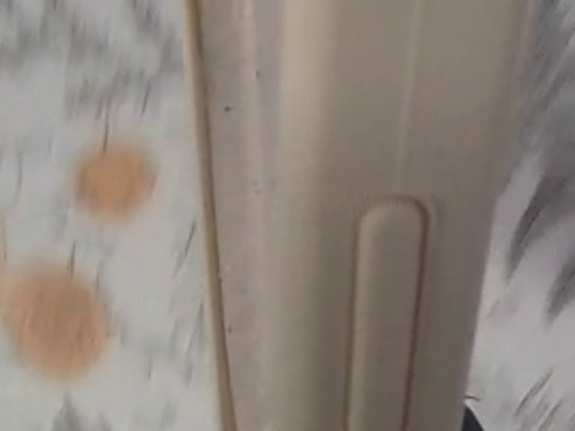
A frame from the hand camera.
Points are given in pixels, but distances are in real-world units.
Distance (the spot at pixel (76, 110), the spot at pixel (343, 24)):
199mm
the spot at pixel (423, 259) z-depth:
52mm
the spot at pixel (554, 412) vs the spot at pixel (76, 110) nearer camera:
The spot at pixel (554, 412)
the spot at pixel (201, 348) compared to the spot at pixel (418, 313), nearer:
The spot at pixel (418, 313)
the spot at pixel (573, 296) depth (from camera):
197mm
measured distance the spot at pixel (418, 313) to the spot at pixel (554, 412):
159mm
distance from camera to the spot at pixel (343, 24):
45mm
